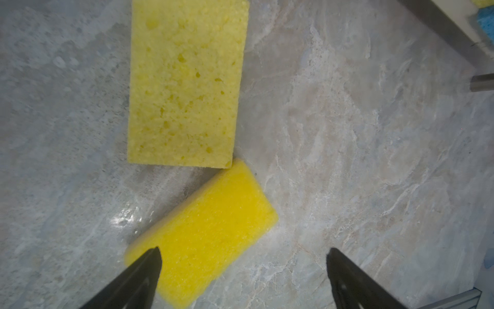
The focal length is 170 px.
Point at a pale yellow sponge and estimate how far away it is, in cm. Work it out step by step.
Pixel: (187, 44)
Edges: (130, 80), (239, 84)
Span in pixels = √((239 − 130)² + (84 − 80)²) = 109 px
Physical span ≈ 7.5 cm
Distance from the camera = focal length × physical span / span in pixels = 170 × 7.5 / 109 = 11.7 cm
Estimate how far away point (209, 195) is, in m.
0.141
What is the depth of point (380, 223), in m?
0.264
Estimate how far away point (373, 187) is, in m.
0.243
